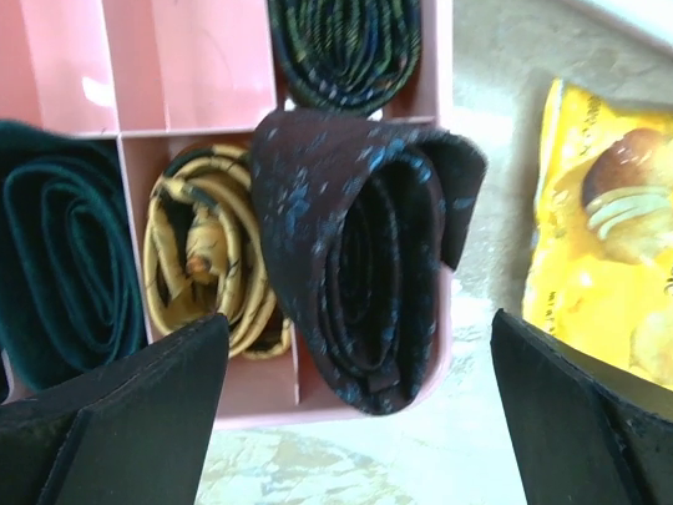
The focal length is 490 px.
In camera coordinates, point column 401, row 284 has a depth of 0.176 m.
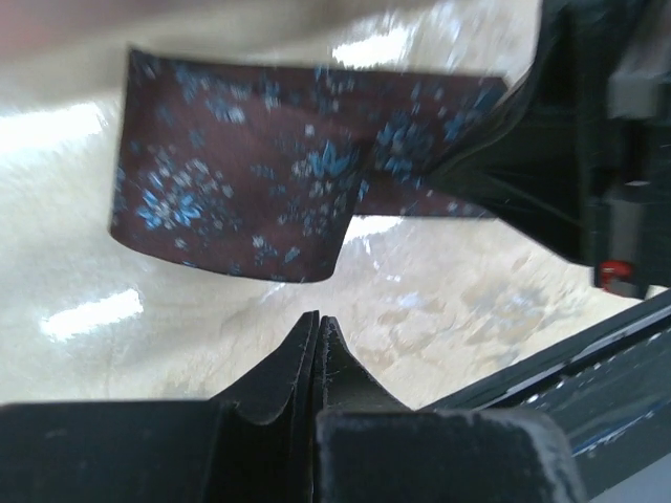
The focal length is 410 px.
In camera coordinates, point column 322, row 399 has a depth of 0.074 m.
